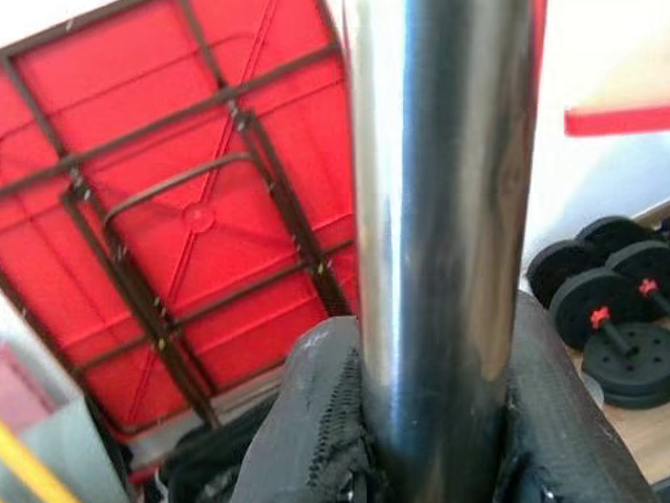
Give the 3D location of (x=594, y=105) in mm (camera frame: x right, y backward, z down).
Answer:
(282, -561, -158)

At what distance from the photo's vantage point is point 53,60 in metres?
1.026

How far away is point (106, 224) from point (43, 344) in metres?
0.319

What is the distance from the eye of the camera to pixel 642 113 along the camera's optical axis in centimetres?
52.2

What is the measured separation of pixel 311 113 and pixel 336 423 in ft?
3.742

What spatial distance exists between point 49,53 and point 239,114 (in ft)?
1.190

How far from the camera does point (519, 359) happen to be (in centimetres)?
7.2

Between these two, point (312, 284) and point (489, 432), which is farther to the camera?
point (312, 284)

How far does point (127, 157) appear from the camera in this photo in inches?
43.58

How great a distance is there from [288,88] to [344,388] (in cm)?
112.7

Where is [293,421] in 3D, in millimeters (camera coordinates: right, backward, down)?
(-5, -65, 21)

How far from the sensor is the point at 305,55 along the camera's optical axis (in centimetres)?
111.4

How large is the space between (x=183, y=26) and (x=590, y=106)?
2.632ft

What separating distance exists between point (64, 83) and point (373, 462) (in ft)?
3.818

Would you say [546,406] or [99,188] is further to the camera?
[99,188]

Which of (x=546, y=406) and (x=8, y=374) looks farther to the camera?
(x=8, y=374)

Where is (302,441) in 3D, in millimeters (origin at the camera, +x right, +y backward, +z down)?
(-4, -62, 22)

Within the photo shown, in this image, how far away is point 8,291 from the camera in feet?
3.730

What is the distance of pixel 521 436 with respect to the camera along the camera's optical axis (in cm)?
6.2

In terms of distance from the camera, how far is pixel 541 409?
64mm

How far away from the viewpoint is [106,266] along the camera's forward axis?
1111 millimetres
